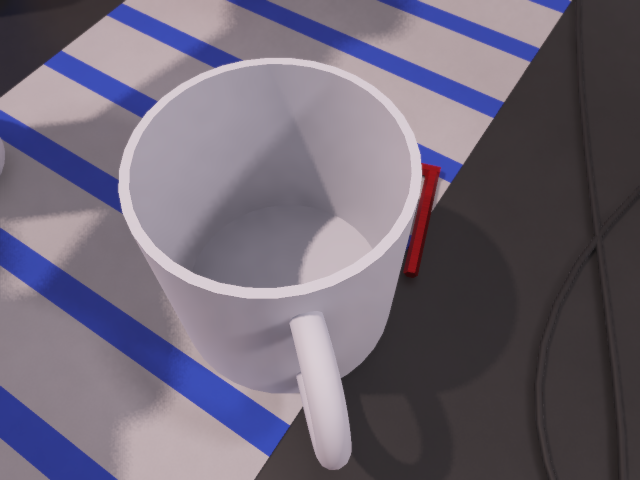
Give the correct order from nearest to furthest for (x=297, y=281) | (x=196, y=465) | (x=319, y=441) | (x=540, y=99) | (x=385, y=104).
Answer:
1. (x=319, y=441)
2. (x=385, y=104)
3. (x=196, y=465)
4. (x=297, y=281)
5. (x=540, y=99)

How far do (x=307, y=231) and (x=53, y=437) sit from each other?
12.8 centimetres

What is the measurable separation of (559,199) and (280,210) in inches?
5.17

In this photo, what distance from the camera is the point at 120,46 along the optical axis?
1.048 feet

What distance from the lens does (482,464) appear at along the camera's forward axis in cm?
20.5

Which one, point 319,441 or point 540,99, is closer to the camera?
point 319,441

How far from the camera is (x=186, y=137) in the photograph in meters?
0.196

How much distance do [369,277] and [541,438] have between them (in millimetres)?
105

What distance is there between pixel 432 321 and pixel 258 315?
0.104m

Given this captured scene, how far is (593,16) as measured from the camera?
333mm

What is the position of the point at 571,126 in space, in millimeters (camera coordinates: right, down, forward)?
(129, -58, 289)

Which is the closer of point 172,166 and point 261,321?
point 261,321

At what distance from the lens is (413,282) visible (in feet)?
0.799

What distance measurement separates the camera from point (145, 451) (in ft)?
0.680

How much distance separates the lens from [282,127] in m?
0.214

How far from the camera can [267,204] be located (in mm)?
256

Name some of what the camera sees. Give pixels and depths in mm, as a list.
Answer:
- mug (277, 218): 255 mm

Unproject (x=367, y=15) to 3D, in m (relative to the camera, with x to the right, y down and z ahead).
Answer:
(0.028, -0.132, 0.332)
